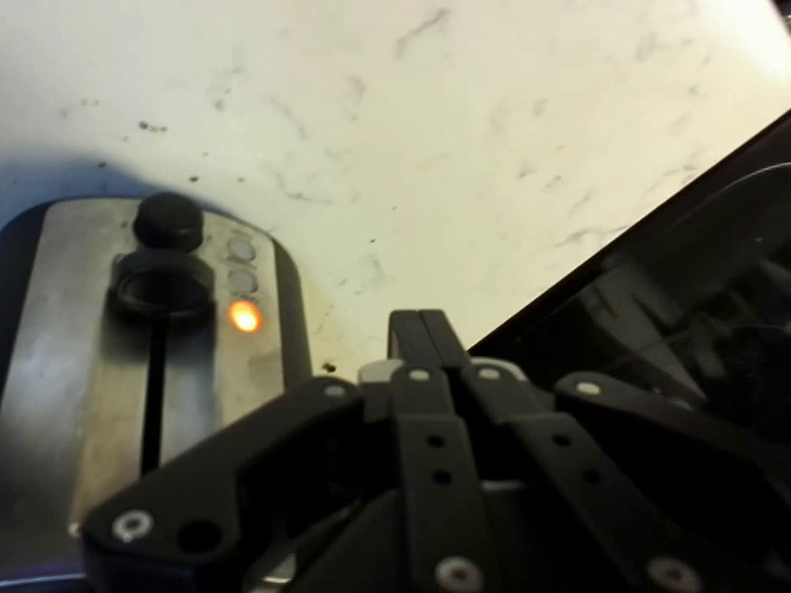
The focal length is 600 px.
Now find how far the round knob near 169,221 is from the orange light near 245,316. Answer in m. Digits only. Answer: 0.052
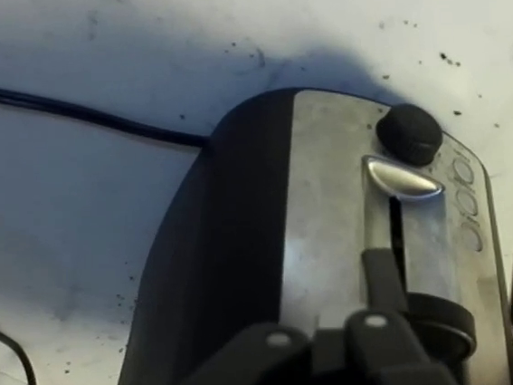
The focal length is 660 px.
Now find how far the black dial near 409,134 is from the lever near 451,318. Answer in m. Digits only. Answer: 0.091
